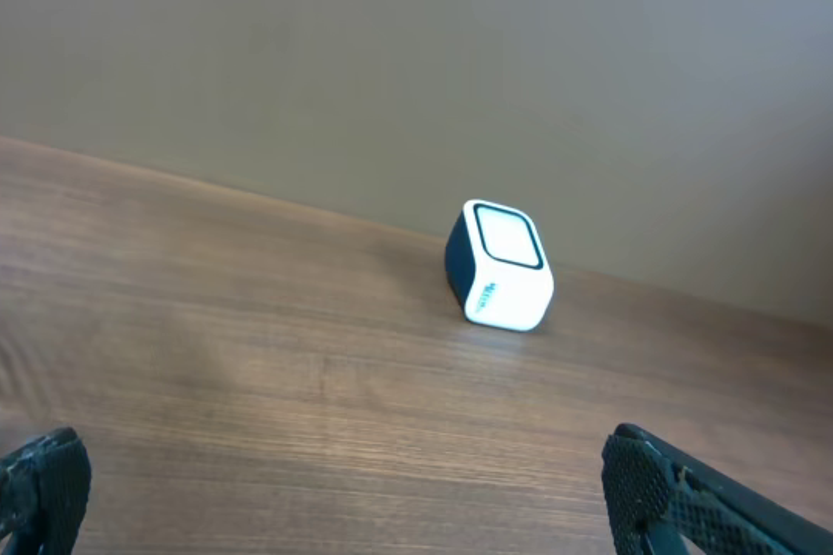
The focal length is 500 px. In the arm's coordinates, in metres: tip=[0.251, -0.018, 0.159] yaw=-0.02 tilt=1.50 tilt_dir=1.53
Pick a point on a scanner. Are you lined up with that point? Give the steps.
Scanner: pixel (502, 269)
Spot straight below the gripper: below the picture
Gap right in the picture ≈ 0.189 m
Gap up in the picture ≈ 0.361 m
Picture right, in the arm's axes = (cos(yaw), sin(yaw)) = (cos(-0.02), sin(-0.02)) = (1.000, -0.020)
Picture up, in the arm's axes = (-sin(yaw), cos(yaw)) = (0.020, 1.000)
Move = gap right × picture right + gap up × picture up = 0.189 × (1.000, -0.020) + 0.361 × (0.020, 1.000) = (0.196, 0.357) m
Target = tip + move = (0.251, -0.018) + (0.196, 0.357) = (0.447, 0.339) m
Length of the move = √(0.196² + 0.357²) = 0.407 m
Lined up (within 0.02 m)? 0.407 ≥ 0.02, so no
